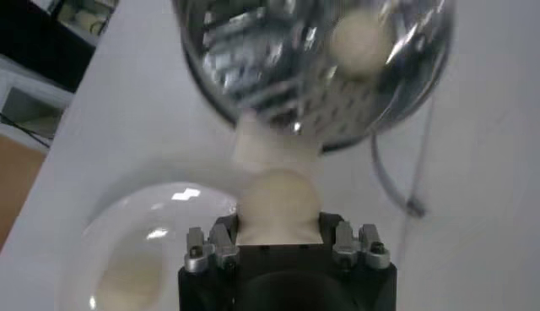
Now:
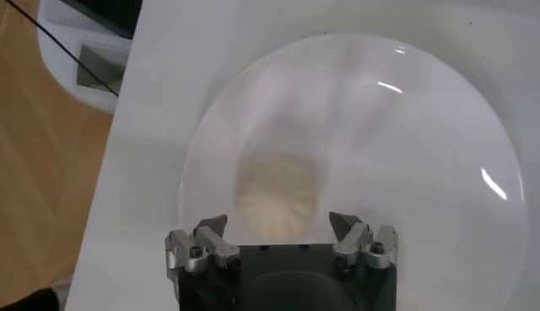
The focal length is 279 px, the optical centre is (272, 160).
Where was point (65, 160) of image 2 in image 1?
out of view
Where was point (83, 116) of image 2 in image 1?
[3, 143]
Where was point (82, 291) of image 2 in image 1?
out of view
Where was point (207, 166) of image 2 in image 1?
[83, 262]
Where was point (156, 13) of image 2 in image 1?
[66, 144]
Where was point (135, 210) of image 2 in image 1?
[22, 288]
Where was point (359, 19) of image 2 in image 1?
[209, 167]
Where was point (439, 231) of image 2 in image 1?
out of view
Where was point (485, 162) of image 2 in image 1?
hidden
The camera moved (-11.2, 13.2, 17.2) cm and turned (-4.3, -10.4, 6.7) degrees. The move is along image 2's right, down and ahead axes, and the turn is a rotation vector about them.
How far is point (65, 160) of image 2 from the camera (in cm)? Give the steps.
Match in image 1: out of view, so can't triangulate
Depth by eye ≈ 106.5 cm
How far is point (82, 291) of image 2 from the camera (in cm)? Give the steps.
Match in image 1: out of view, so can't triangulate
Depth by eye ≈ 28.1 cm
